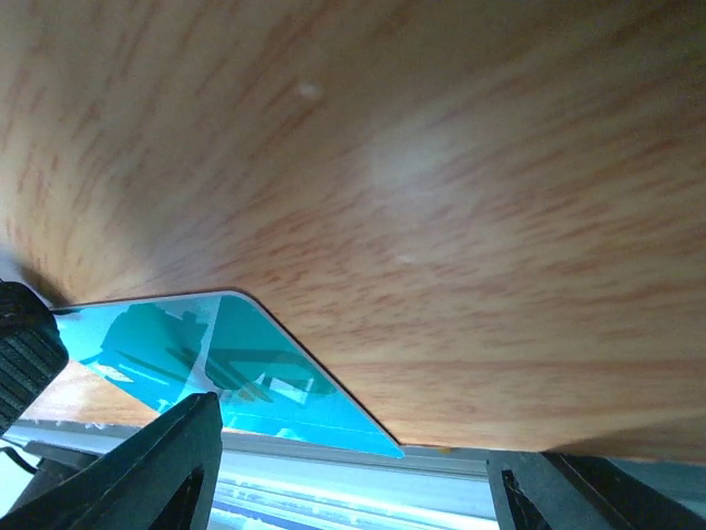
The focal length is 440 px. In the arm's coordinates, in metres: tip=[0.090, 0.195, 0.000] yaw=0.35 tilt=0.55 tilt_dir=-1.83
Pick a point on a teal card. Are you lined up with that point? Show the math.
Teal card: at (254, 381)
Spot straight below the gripper: (352, 415)
Error right in the image ≈ -0.018 m
Error up in the image ≈ 0.017 m
Image right, in the arm's axes = (cos(yaw), sin(yaw)) = (cos(0.35), sin(0.35)) = (0.939, 0.343)
Image up, in the arm's axes = (-sin(yaw), cos(yaw)) = (-0.343, 0.939)
Move = error right × image right + error up × image up = -0.018 × (0.939, 0.343) + 0.017 × (-0.343, 0.939) = (-0.023, 0.010) m
New position = tip + move = (0.090, 0.195) + (-0.023, 0.010) = (0.067, 0.205) m
Length of the move = √((-0.023)² + 0.010²) = 0.025 m
Lined up (within 0.02 m)? 0.025 ≥ 0.02, so no
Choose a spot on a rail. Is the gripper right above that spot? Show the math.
Rail: at (331, 480)
Spot straight below the gripper: (352, 415)
Error right in the image ≈ -0.007 m
Error up in the image ≈ -0.059 m
Image right, in the arm's axes = (cos(yaw), sin(yaw)) = (cos(0.35), sin(0.35)) = (0.939, 0.343)
Image up, in the arm's axes = (-sin(yaw), cos(yaw)) = (-0.343, 0.939)
Move = error right × image right + error up × image up = -0.007 × (0.939, 0.343) + (-0.059) × (-0.343, 0.939) = (0.014, -0.058) m
New position = tip + move = (0.090, 0.195) + (0.014, -0.058) = (0.104, 0.137) m
Length of the move = √(0.014² + (-0.058)²) = 0.060 m
Lined up (within 0.02 m)? 0.060 ≥ 0.02, so no
